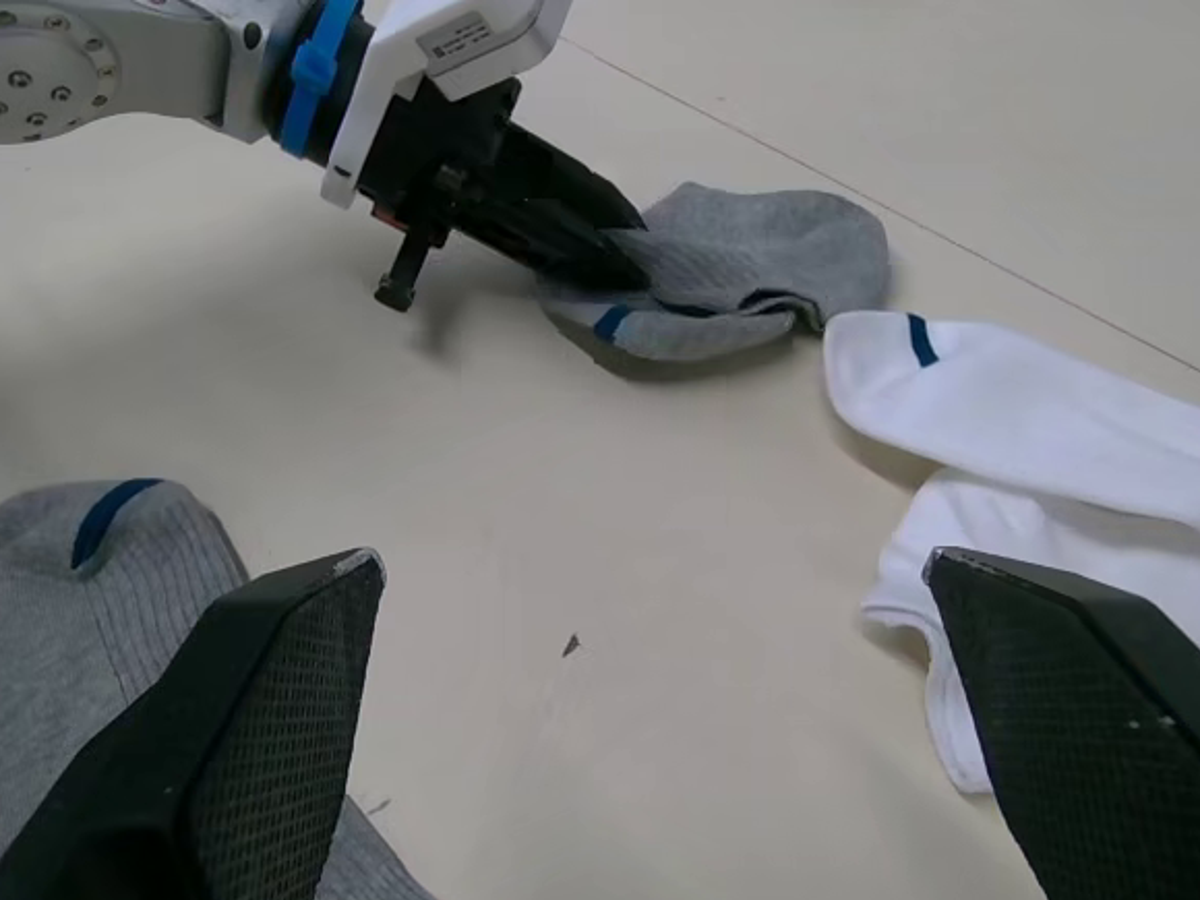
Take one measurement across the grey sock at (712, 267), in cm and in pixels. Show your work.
Real size ~ 13.0 cm
Endpoints: (547, 310), (880, 224)
Size in pixels = sqrt((880 - 547)**2 + (310 - 224)**2) = 344 px
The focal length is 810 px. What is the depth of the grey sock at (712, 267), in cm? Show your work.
Distance = focal length * real size / size in pixels = 810 * 13.0 / 344 = 30.6 cm
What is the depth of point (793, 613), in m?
0.218
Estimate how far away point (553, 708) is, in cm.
20.3
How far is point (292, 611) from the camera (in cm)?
7.5
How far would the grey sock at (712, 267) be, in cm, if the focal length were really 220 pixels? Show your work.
Distance = focal length * real size / size in pixels = 220 * 13.0 / 344 = 8.3 cm
